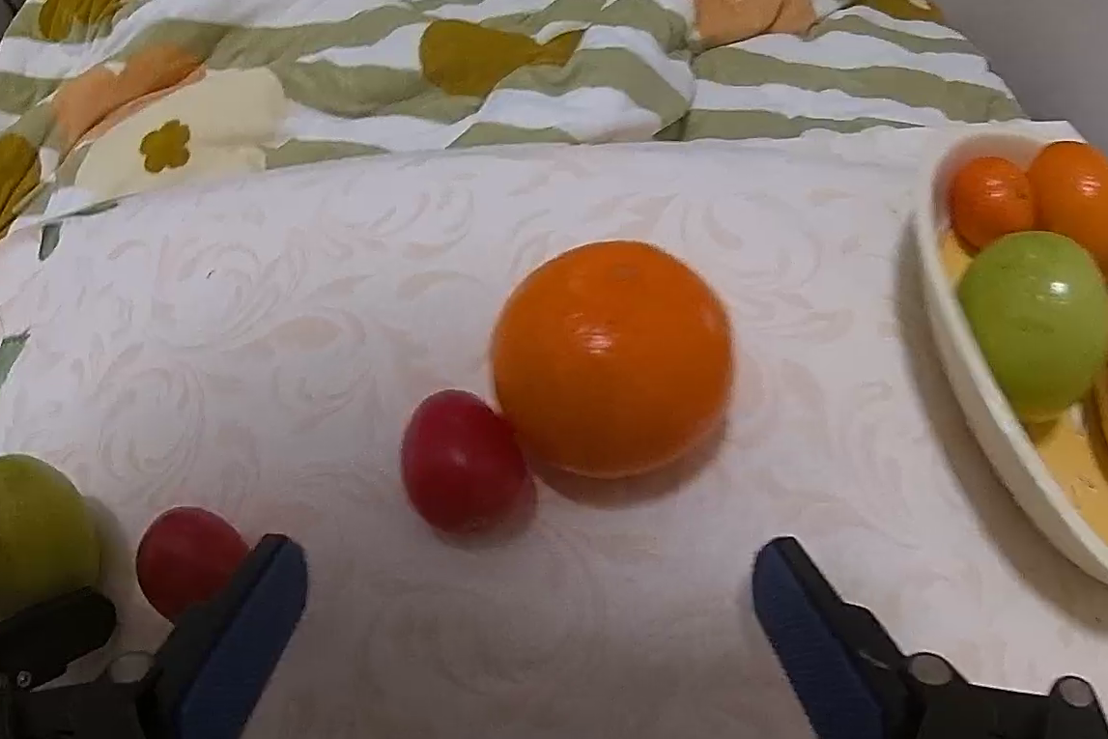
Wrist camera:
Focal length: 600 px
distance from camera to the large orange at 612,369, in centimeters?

12.2 cm.

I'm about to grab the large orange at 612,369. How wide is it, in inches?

2.1 in.

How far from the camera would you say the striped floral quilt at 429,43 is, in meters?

0.537 m.

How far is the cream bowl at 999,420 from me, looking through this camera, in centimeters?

11.0 cm.

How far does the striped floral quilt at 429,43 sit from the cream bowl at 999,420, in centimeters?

59.9 cm.

